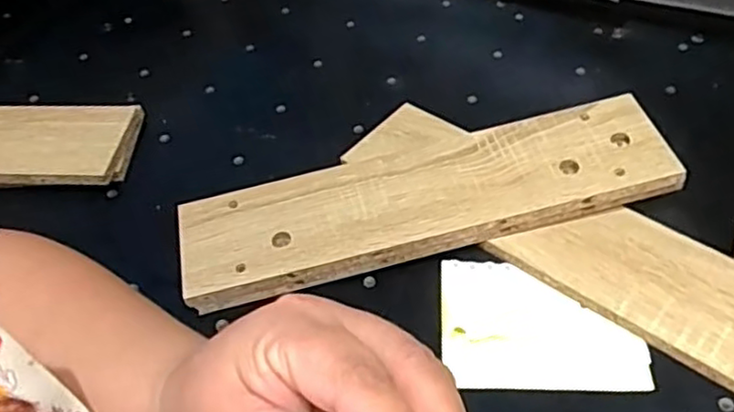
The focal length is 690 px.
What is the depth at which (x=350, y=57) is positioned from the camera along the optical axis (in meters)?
0.72

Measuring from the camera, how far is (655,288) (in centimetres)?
48.0

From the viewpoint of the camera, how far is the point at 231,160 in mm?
619

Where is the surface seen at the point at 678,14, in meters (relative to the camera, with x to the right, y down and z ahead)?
(0.311, -0.192, 0.687)

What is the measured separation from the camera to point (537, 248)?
511 mm

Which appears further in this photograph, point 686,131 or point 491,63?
point 491,63

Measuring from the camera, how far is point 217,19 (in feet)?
2.63

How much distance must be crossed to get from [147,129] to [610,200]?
16.62 inches

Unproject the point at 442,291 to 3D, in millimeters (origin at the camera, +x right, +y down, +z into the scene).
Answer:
(54, 61, 496)

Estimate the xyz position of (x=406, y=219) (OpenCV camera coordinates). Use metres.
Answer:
(0.030, 0.010, 0.514)

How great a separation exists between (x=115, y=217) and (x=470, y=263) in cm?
30.7

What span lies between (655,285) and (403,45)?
1.233 feet

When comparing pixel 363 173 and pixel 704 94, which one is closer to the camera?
pixel 363 173

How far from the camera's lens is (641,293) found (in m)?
0.48

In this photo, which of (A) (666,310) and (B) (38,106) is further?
(B) (38,106)

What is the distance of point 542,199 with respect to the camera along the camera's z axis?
19.89 inches

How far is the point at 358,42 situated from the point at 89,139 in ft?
0.97

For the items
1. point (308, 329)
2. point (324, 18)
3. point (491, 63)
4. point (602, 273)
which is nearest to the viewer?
point (308, 329)

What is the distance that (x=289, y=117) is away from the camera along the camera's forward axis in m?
0.66

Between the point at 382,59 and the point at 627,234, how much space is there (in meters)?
0.32

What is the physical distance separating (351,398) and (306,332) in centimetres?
2.9

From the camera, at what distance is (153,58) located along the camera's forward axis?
0.75 m

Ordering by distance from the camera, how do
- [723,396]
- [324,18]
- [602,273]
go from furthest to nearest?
1. [324,18]
2. [602,273]
3. [723,396]
